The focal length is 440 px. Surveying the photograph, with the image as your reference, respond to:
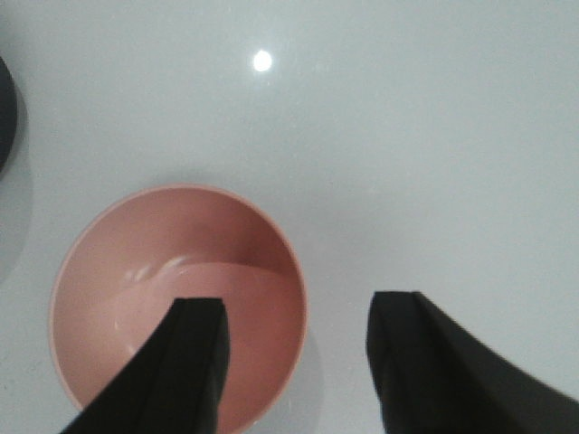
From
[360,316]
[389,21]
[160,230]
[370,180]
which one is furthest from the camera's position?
[389,21]

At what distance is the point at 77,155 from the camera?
0.320 meters

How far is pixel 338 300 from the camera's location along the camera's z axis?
0.293 metres

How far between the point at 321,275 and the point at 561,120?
0.203m

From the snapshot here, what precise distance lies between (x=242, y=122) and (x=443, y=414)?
0.894ft

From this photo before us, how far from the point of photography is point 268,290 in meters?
0.282

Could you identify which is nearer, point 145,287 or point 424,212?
point 145,287

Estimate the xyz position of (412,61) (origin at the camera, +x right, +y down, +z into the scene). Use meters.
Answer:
(0.089, -0.109, 0.330)

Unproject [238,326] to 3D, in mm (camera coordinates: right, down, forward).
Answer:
(-35, 75, 280)

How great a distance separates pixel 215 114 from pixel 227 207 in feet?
0.303

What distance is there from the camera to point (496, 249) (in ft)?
0.978

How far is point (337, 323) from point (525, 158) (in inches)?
6.82

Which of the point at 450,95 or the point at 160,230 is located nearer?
the point at 160,230

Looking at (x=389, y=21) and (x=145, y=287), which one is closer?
(x=145, y=287)

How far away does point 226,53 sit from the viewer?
1.100 feet

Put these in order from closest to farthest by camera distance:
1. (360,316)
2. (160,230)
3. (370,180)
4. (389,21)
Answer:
(160,230) < (360,316) < (370,180) < (389,21)

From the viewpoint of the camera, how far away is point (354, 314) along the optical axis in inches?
11.45

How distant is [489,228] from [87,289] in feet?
0.838

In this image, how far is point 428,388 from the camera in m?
0.080

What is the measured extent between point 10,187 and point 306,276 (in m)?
0.218

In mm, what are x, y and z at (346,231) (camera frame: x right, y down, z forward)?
(36, 16, 303)

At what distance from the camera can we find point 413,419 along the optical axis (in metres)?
0.075

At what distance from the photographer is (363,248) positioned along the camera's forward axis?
0.301 m
